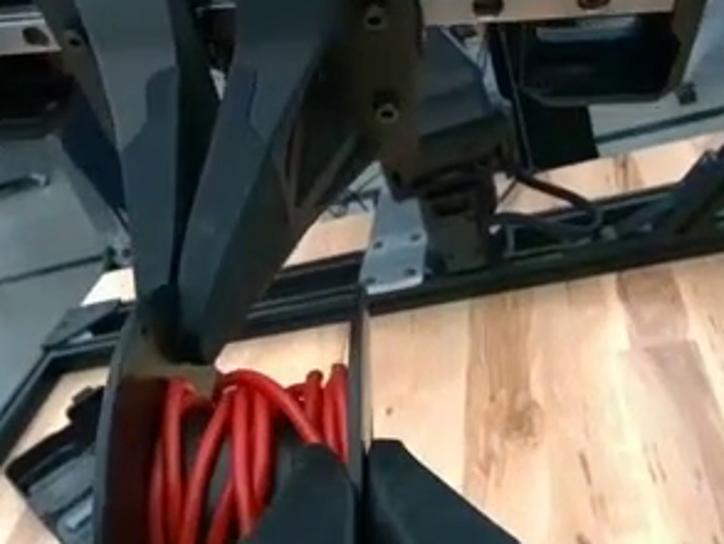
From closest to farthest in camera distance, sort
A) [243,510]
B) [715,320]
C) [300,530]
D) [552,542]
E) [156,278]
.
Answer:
[300,530], [243,510], [156,278], [552,542], [715,320]

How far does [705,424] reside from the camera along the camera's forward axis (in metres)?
0.426

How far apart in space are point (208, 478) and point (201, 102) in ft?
0.257

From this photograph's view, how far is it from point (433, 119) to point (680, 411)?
0.748ft

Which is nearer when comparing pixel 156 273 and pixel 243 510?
pixel 243 510

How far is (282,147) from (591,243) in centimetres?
45.9

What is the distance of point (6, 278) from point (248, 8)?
11.060ft

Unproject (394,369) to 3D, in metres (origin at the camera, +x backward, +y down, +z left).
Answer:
(-0.548, 0.067, -0.021)

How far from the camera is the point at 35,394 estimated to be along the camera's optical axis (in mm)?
643

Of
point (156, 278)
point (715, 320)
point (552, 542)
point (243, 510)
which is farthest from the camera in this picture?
point (715, 320)

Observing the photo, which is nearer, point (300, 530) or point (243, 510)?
point (300, 530)

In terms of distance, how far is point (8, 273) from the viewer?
3.207 metres

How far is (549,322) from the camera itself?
0.541m

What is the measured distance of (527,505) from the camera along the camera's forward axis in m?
0.410

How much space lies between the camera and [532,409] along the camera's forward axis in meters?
0.473

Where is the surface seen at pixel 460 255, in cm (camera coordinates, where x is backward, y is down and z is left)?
(-59.0, -1.1, -6.9)

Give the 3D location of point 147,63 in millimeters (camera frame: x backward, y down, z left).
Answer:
(-151, -39, 41)

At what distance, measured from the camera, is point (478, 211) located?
0.574 m

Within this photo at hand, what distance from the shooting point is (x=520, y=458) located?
1.448 ft

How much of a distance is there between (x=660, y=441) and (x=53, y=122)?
0.344 meters

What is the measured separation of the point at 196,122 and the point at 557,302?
0.440 m

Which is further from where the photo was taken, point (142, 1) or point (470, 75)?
point (470, 75)

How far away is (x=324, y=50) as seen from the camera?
148 millimetres
